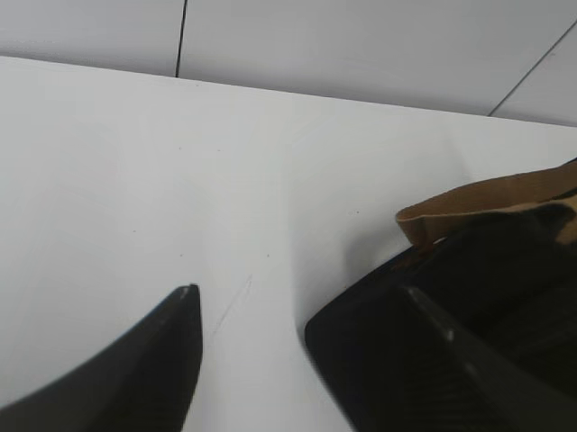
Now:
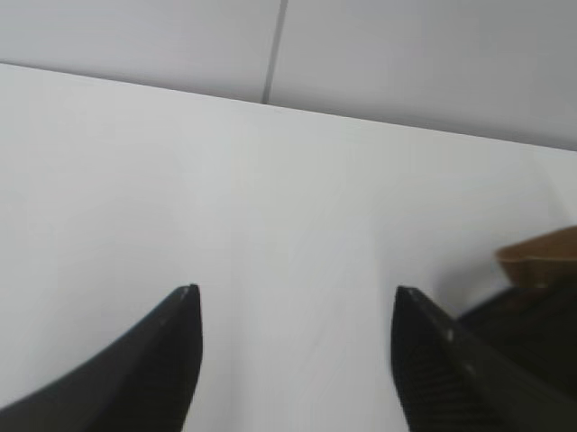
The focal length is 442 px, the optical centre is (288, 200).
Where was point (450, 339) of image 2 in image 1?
on the gripper
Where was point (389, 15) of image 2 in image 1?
out of view
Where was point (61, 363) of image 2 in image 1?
out of view
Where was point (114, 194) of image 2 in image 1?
out of view
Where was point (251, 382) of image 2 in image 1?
hidden
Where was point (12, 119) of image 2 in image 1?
out of view
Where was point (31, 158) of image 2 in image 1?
out of view
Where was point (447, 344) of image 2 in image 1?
on the gripper
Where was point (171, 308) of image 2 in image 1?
on the gripper
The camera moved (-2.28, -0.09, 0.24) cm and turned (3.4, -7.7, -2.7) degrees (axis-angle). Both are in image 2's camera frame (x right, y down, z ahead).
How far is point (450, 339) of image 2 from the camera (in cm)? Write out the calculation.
Match in image 1: it moves with the camera, so can't triangulate
Depth ≈ 8.9 cm
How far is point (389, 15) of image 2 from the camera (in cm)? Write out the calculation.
Match in image 1: out of view, so can't triangulate
Depth ≈ 40.3 cm
